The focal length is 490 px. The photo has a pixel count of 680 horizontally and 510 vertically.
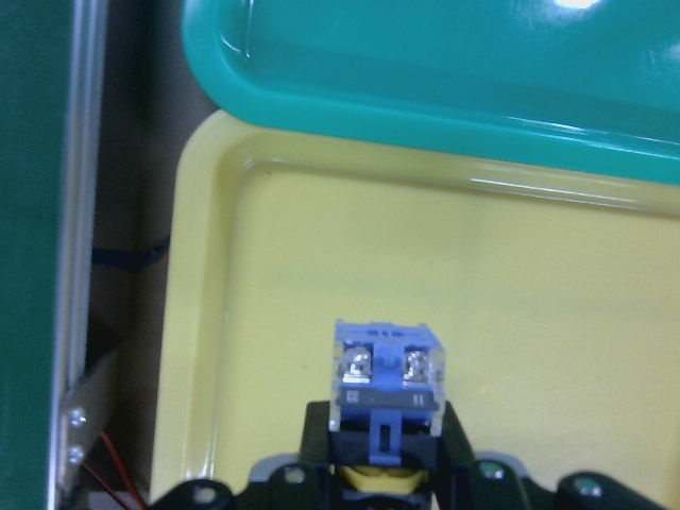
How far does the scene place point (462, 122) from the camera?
0.709 ft

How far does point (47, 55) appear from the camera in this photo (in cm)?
15.1

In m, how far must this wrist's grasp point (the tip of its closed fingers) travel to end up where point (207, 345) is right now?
0.10

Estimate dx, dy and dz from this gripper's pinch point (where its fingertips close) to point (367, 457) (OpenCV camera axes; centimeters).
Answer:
(-0.5, -0.4, -2.6)

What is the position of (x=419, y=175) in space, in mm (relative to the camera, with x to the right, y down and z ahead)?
(35, -37, 239)

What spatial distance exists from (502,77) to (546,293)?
0.12 m

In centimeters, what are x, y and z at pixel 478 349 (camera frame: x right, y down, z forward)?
(7.1, 5.2, 26.4)

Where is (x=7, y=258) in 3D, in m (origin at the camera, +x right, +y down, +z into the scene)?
(-0.108, 0.002, 0.156)

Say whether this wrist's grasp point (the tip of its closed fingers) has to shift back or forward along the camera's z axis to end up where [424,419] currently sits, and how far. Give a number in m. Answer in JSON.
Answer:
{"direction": "back", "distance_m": 0.023}

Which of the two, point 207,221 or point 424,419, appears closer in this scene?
point 424,419

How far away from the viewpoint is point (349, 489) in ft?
0.43

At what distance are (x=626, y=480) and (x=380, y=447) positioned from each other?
239 millimetres

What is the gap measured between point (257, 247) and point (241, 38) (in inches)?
3.73

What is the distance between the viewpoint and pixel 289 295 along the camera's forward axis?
0.801ft

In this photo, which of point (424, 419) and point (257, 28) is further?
point (257, 28)

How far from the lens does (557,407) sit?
277 millimetres

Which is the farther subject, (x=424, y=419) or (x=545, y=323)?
(x=545, y=323)

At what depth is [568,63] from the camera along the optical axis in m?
0.25

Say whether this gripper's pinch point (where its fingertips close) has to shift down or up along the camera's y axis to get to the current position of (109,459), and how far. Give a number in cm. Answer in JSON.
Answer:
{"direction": "down", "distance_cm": 4.1}

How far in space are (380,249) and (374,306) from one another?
0.03 meters

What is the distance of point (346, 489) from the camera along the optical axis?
0.13 m

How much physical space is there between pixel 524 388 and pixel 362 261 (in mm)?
117

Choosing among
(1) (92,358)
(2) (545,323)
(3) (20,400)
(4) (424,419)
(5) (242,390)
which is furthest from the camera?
(2) (545,323)

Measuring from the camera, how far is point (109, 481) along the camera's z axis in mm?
236

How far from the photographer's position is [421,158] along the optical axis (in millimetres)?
224

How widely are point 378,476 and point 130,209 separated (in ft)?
0.54

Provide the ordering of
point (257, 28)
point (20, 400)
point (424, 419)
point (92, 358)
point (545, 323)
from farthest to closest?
point (545, 323) > point (257, 28) > point (92, 358) > point (20, 400) > point (424, 419)
